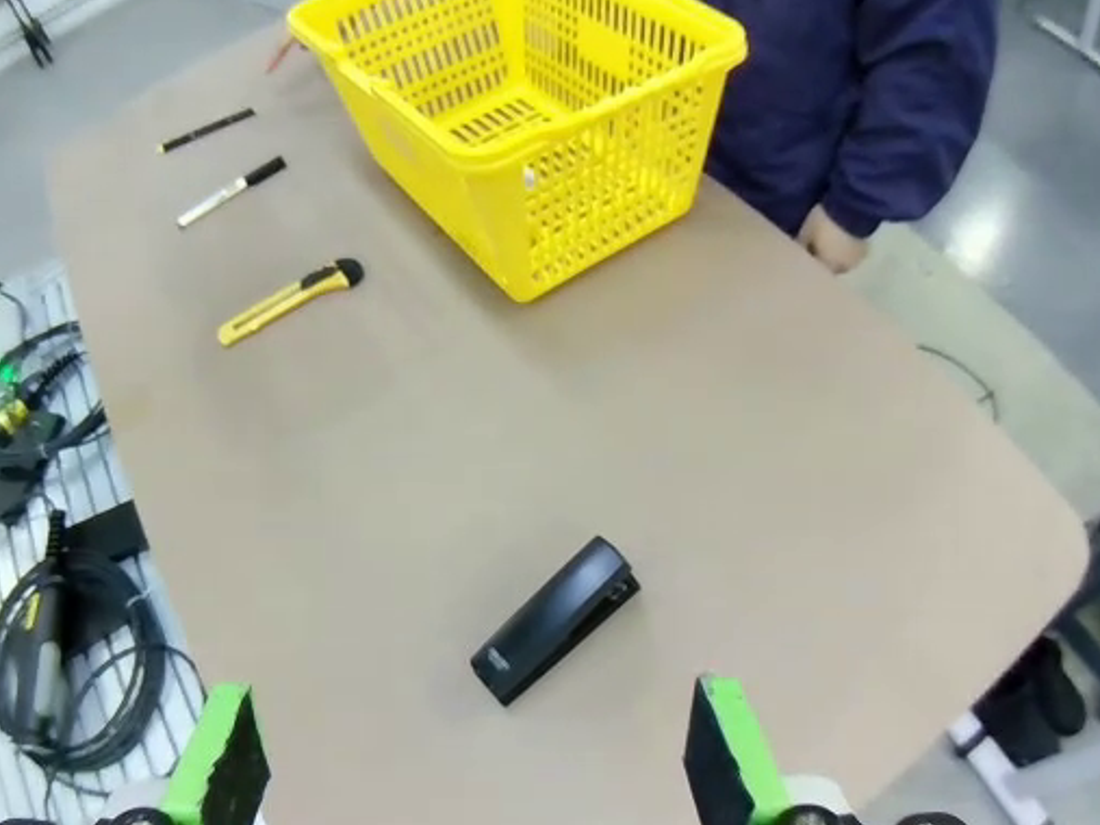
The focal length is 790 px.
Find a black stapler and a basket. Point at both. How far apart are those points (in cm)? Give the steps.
Black stapler: at (591, 587), depth: about 45.9 cm
Basket: at (534, 87), depth: about 78.8 cm
Difference in the image plane: about 47.4 cm
Depth difference = 78.8 - 45.9 = 32.9 cm
Straight-line distance = sqrt(difference in the image plane^2 + depth difference^2) = sqrt(47.4^2 + 32.9^2) = 57.7 cm
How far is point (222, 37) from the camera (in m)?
2.91
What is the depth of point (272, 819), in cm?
46.9
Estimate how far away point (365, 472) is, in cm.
59.4
